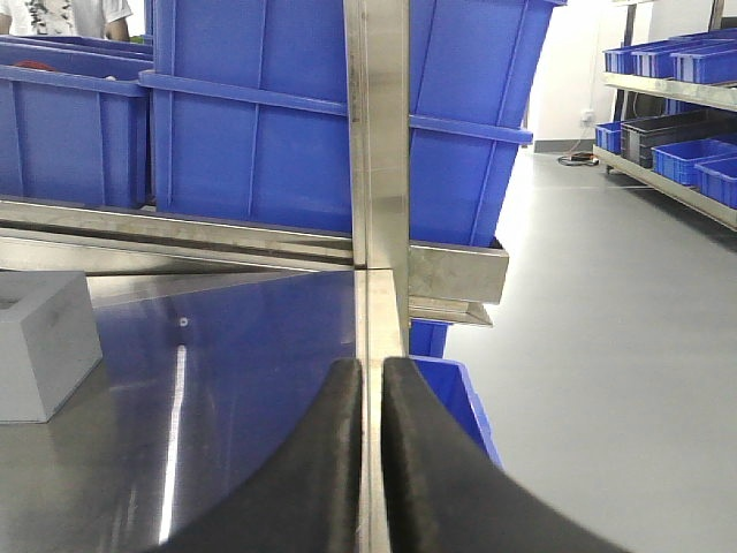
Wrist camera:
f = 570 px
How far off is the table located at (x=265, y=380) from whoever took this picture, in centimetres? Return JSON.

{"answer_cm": 44.7}

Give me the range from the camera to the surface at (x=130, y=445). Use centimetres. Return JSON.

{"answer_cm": 37.8}

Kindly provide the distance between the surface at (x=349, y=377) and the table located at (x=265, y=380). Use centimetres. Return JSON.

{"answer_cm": 35.9}

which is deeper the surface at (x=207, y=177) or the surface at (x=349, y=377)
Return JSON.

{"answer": "surface at (x=207, y=177)"}

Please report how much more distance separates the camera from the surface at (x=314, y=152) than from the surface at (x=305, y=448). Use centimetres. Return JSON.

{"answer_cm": 62.2}

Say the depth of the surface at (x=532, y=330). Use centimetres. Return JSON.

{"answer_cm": 215.0}

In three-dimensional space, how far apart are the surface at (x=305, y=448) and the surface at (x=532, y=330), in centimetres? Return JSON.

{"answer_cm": 217.3}

